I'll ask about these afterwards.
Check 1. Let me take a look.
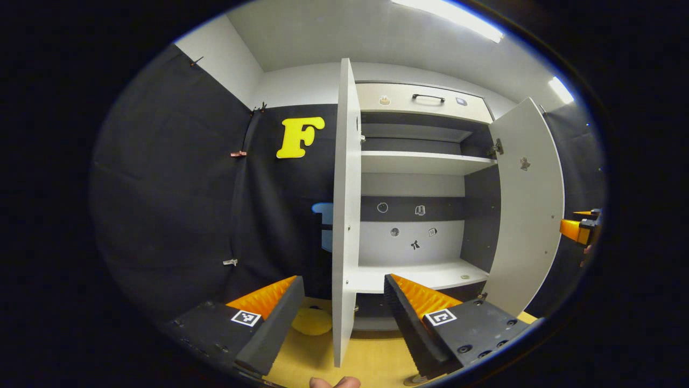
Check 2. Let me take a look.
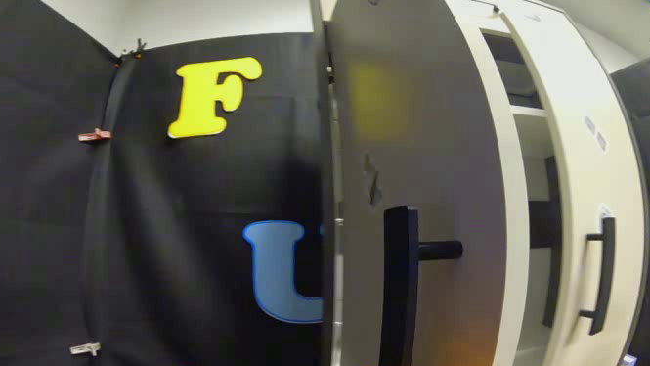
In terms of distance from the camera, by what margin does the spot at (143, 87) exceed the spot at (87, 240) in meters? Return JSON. {"result_m": 0.227}
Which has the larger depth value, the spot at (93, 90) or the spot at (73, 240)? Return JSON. {"result": "spot at (93, 90)"}
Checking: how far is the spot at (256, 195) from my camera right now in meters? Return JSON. {"result_m": 0.850}
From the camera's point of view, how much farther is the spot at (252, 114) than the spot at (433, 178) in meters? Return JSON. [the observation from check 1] {"result_m": 0.321}
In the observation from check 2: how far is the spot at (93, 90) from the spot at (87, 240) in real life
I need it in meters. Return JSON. {"result_m": 0.561}
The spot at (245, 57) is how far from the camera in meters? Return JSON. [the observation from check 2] {"result_m": 0.970}
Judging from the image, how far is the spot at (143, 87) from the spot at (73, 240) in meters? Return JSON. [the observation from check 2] {"result_m": 0.632}
